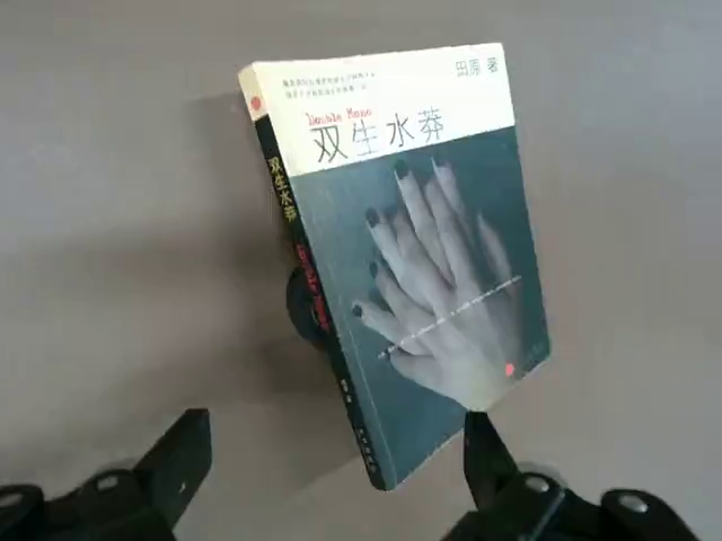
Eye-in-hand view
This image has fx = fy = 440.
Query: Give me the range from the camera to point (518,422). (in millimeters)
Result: About 320 millimeters.
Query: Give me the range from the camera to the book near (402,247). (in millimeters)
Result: About 232 millimeters.
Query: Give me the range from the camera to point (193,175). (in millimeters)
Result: About 206 millimeters.
